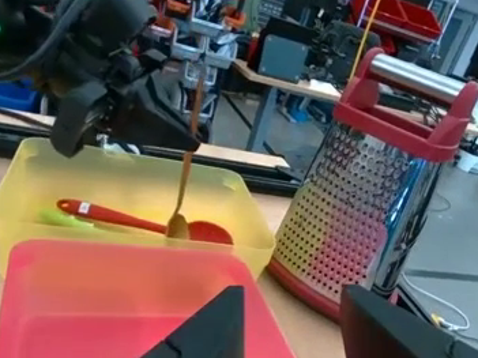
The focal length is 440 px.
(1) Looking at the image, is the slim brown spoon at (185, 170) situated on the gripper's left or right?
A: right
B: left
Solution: B
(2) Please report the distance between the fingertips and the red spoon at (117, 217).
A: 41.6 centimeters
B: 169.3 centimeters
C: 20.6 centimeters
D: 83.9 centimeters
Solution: A
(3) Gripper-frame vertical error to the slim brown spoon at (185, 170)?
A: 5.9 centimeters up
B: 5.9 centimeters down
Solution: B
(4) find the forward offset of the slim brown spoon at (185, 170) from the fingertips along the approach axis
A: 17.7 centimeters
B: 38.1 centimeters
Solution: B
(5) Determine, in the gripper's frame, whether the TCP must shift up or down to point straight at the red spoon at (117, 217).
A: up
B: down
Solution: B
